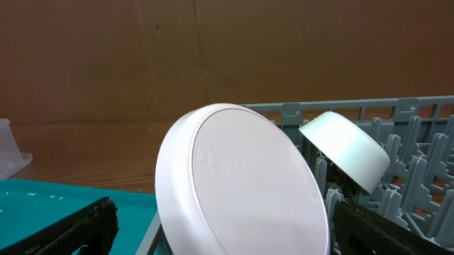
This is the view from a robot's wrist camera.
Q: tool tip to the large teal tray @ <30, 212>, distance please
Tell me briefly.
A: Close to 0.425 m.
Q: how far is the white bowl @ <355, 152> off the gripper centerline, left or right? Tell me briefly.
A: 0.144 m to the right, roughly.
Q: Compute the depth of the white bowl @ <355, 152> in camera coordinates. Tell me briefly.
A: Approximately 0.254 m.
